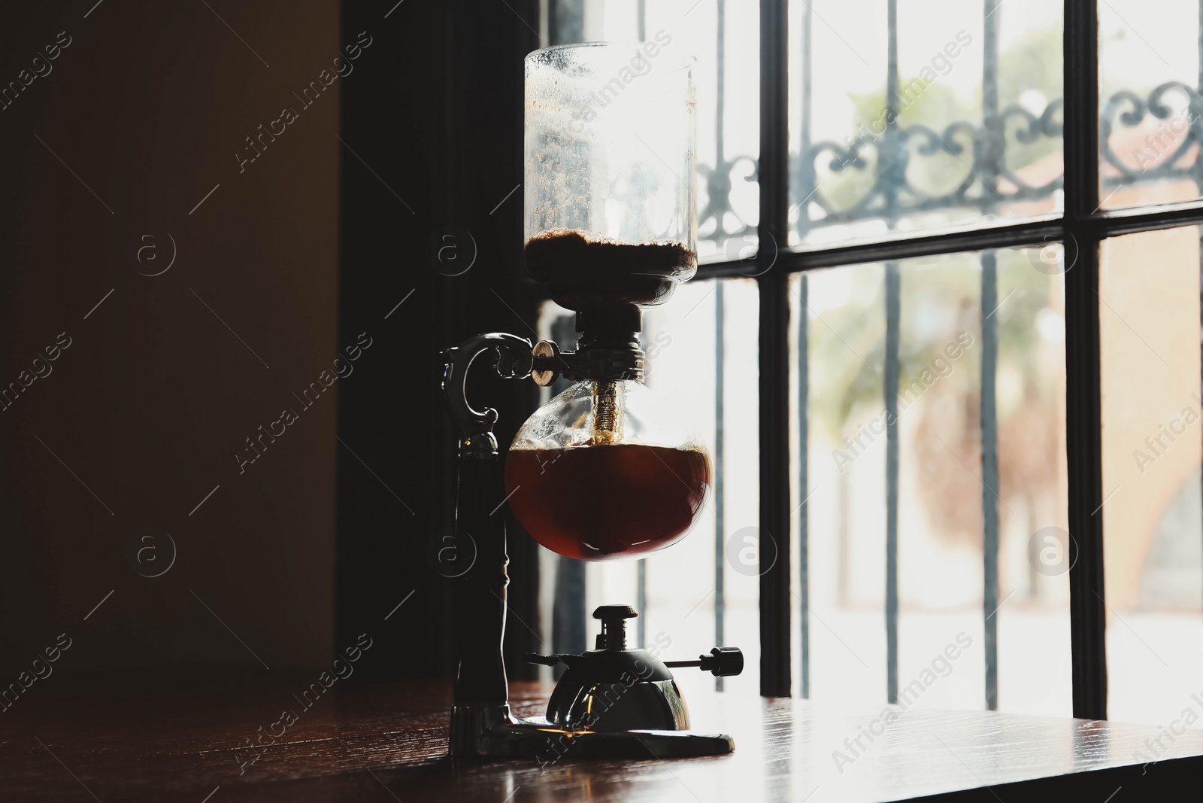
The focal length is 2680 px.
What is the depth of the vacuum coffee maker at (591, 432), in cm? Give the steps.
Opposite edges: (578, 44), (596, 756)
Real size ≈ 36.4 cm
Apparent size = sqrt((596 - 578)^2 + (756 - 44)^2) = 712 px
Distance = focal length * real size / apparent size = 2680 * 36.4 / 712 = 137.0 cm
